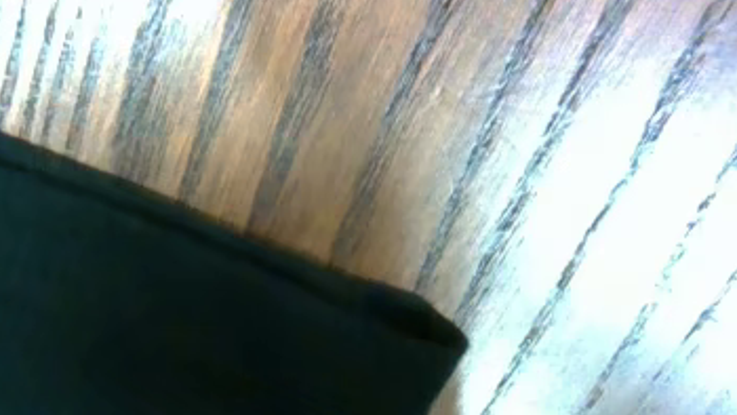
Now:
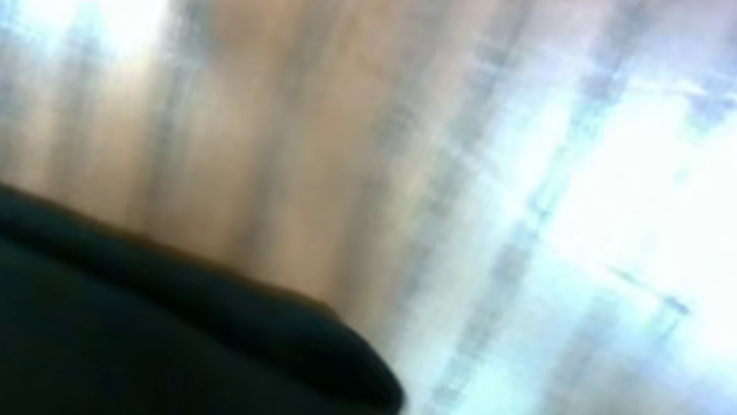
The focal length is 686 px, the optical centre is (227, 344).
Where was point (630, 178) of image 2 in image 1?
[664, 205]
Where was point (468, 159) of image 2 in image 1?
[528, 185]
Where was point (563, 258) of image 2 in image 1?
[604, 270]
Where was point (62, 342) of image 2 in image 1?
[176, 328]
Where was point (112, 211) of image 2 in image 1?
[228, 219]
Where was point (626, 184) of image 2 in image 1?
[660, 210]
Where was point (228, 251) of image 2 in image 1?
[322, 256]
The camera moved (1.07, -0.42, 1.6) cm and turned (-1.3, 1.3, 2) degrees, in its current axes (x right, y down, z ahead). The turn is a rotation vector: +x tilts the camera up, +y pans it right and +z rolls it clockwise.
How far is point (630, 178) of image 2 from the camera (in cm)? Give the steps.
Same point in image 1: (664, 205)
Lens distortion: small
Corrected for the turn = (664, 205) rotated by (1.3, -1.3, -2) degrees = (639, 176)
Parallax in x = 639 - 630 = 9 px, too small to triangulate
Depth by eye: about 7.6 cm
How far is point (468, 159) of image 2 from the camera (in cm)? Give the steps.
Same point in image 1: (528, 185)
Lens distortion: small
Corrected for the turn = (528, 185) rotated by (1.3, -1.3, -2) degrees = (505, 160)
Parallax in x = 505 - 468 = 37 px
Pixels from centre = 505 - 227 = 278 px
Depth = (focal length * move right - pixels from centre * move ahead) / parallax = (686 * 1.07 - 278 * 1.6) / 37 = (734.02 - 444.8) / 37 = 289.22 / 37 = 7.8 cm
